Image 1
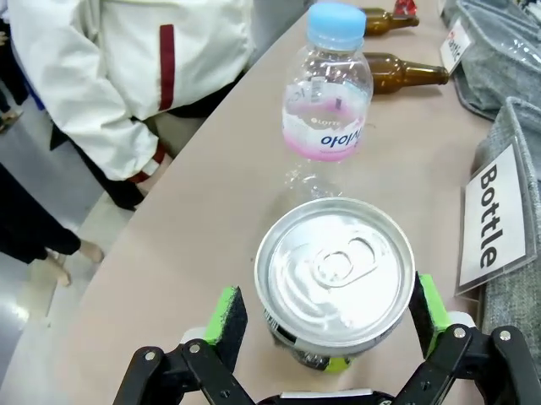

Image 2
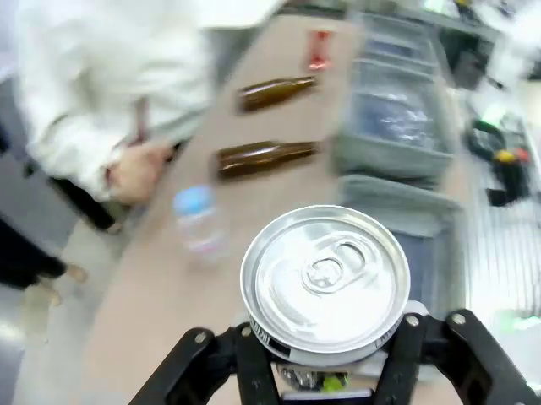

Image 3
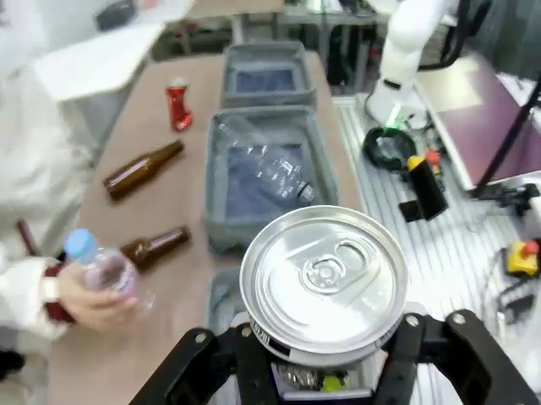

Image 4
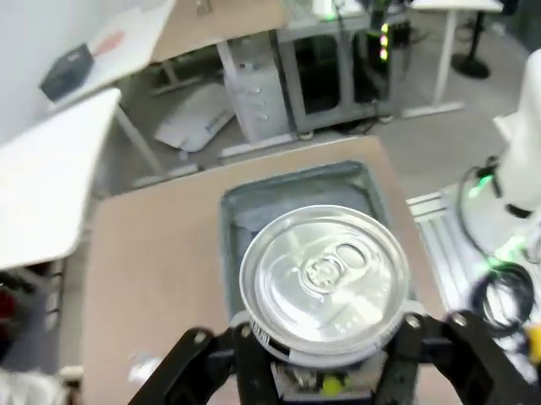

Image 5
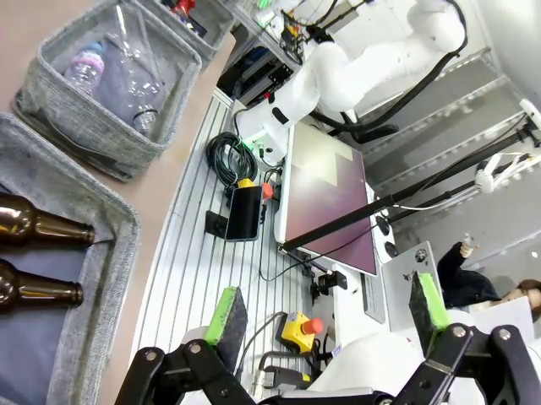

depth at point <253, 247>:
783 millimeters.
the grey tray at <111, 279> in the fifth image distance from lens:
272 millimeters.
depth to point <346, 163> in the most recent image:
1162 millimeters.
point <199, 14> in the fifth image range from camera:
716 millimeters.
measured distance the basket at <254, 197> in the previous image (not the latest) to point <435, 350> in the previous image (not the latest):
383 millimeters.
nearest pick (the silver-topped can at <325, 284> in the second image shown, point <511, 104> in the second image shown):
The silver-topped can at <325, 284> in the second image shown.
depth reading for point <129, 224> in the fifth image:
319 millimeters.
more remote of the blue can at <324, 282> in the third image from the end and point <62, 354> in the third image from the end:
Point <62, 354> in the third image from the end.
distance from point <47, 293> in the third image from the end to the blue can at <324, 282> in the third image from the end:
414 millimeters.
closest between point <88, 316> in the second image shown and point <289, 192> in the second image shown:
Point <289, 192> in the second image shown.
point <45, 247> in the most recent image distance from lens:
274 millimeters.
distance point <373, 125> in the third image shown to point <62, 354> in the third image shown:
1011 millimeters.
